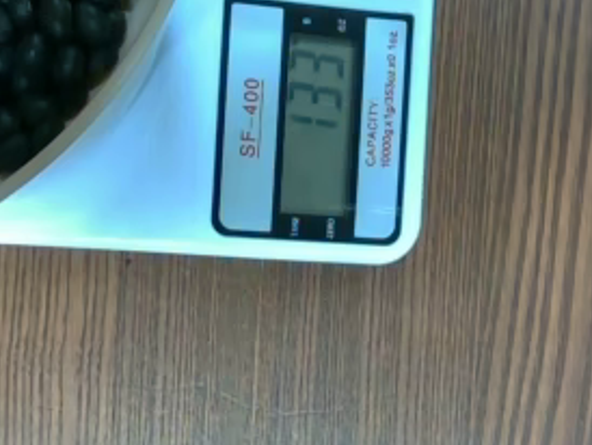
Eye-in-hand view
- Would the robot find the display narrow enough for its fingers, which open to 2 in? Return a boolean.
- True
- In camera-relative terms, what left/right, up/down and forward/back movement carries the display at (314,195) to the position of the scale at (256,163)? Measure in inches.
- 0.7 in left, 0.4 in up, 0.1 in back
